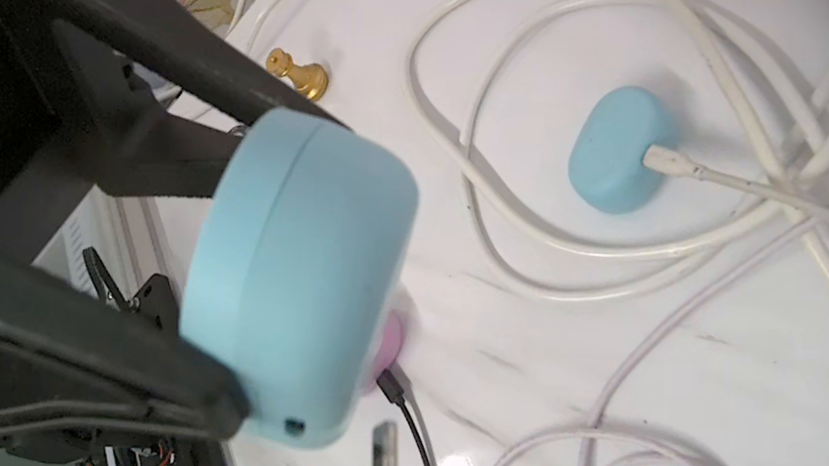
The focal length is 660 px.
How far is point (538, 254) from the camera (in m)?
0.36
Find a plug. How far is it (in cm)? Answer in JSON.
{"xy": [382, 464], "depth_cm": 9.5}
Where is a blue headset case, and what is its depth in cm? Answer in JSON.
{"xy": [307, 255], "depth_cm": 8.2}
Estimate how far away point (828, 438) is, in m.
0.26
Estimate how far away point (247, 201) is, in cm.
8.4
